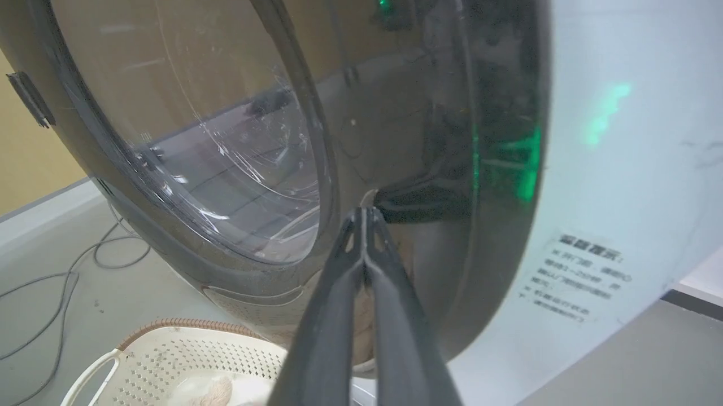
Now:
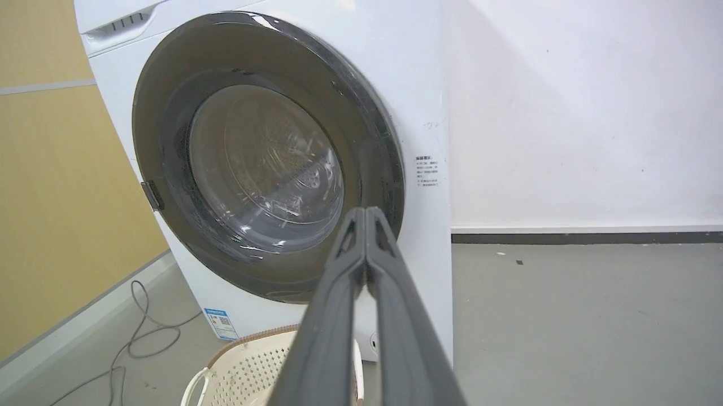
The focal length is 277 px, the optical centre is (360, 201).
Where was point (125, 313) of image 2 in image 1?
[106, 204]
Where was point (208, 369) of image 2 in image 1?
[119, 350]
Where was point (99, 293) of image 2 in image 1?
[77, 177]
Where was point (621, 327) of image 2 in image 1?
out of view
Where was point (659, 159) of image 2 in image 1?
out of view
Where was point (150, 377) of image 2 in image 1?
[102, 296]
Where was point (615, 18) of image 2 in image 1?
out of view
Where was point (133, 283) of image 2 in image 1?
hidden
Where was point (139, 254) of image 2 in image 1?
hidden
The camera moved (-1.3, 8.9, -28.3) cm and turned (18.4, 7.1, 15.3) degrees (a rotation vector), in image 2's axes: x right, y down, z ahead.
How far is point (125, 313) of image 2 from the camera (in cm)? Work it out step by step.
In image 1: (106, 204)
Lens distortion: too large to triangulate
Estimated depth ≈ 97.9 cm
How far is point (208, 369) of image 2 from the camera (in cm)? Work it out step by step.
In image 1: (119, 350)
Lens distortion: too large to triangulate
Estimated depth ≈ 53.3 cm
